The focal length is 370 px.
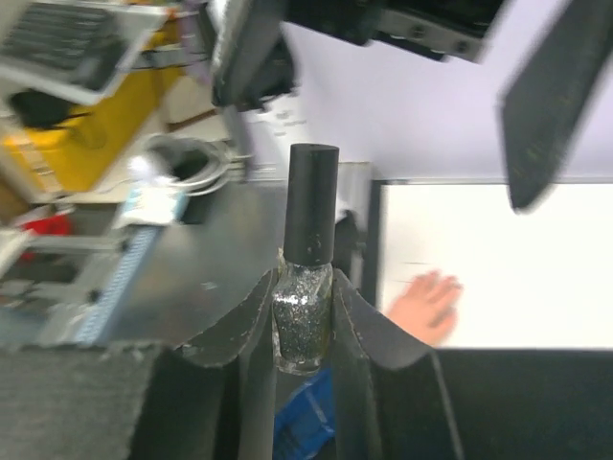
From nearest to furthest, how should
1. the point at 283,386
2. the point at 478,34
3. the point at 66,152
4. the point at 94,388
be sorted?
1. the point at 94,388
2. the point at 478,34
3. the point at 283,386
4. the point at 66,152

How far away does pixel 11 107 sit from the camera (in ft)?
6.738

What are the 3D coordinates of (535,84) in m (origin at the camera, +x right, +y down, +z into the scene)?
(0.080, -0.052, 0.129)

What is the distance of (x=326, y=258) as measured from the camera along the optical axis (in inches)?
4.56

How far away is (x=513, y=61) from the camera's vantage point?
65.3 cm

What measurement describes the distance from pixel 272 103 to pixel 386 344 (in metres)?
0.437

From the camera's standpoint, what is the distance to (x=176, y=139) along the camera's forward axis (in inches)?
35.82

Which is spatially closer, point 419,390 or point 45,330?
point 419,390

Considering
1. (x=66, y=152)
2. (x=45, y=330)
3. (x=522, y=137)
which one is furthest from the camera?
(x=66, y=152)

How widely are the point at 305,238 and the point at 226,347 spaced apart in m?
0.045

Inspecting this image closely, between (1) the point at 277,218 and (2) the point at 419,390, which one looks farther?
(1) the point at 277,218

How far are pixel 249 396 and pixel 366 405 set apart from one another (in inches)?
0.87

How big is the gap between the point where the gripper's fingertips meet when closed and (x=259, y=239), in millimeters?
630

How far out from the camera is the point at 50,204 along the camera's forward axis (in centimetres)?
223.6

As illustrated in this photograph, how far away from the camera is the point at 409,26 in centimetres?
16.4

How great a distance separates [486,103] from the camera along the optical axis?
0.719 m

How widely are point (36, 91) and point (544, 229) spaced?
2632 mm

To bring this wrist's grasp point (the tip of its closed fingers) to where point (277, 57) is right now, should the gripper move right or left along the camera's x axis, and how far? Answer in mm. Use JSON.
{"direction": "left", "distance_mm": 36}

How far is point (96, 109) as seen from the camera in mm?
2271

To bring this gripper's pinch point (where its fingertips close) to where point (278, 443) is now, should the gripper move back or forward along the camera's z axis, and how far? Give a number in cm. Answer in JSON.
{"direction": "forward", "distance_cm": 31.7}

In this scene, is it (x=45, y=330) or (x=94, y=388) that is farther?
(x=45, y=330)

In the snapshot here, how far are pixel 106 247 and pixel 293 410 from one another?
1.852ft

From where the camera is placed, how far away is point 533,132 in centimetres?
11.9

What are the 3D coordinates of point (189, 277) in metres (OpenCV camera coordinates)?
(-0.233, 0.084, 0.732)

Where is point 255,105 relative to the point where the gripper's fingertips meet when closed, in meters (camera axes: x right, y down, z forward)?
(-0.064, -0.177, 0.312)

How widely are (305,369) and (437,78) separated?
0.718 meters

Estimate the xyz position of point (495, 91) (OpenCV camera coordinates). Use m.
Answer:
(0.354, -0.270, 0.698)
